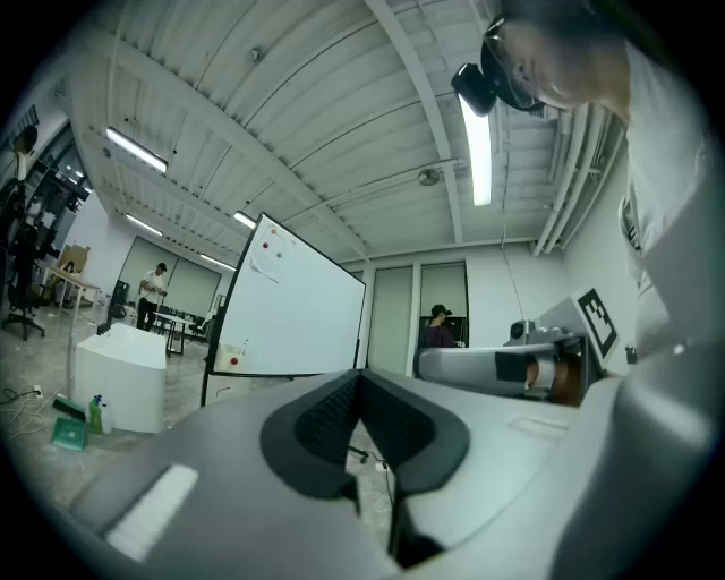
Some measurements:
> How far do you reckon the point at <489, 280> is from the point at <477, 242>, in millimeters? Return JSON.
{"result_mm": 555}
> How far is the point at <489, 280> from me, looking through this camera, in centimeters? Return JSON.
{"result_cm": 204.0}
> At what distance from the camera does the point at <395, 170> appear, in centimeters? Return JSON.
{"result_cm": 156.0}
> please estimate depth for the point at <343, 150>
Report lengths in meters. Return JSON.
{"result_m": 1.406}
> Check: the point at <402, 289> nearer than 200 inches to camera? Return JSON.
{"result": true}
